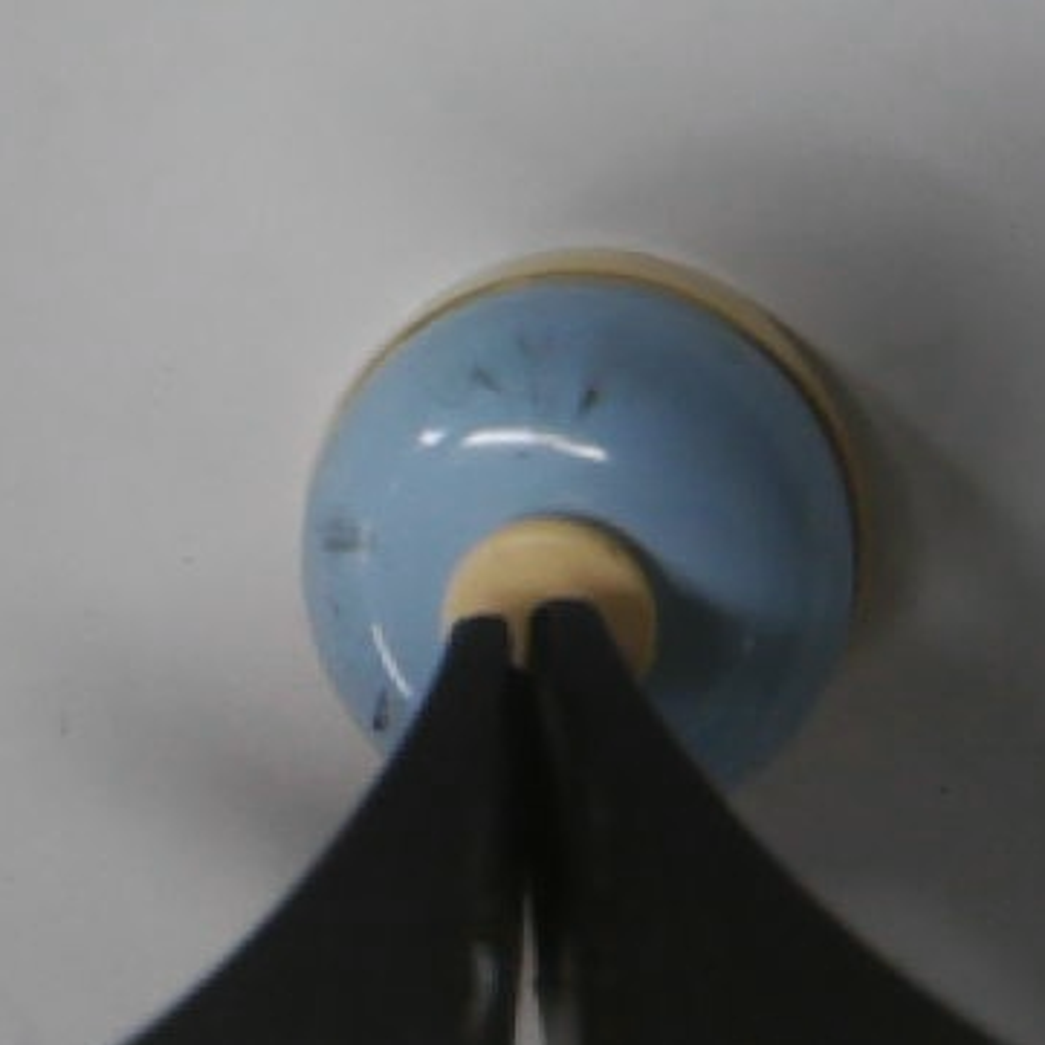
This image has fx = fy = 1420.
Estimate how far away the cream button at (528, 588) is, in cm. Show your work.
Real size ≈ 1.8 cm
Endpoints: (450, 581), (654, 600)
Apparent size = √((654 - 450)² + (600 - 581)²) = 205 px
Depth = focal length · real size / apparent size = 1420 · 1.8 / 205 = 12.5 cm
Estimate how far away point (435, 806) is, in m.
0.084
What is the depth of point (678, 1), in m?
0.162
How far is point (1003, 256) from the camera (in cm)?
16.1
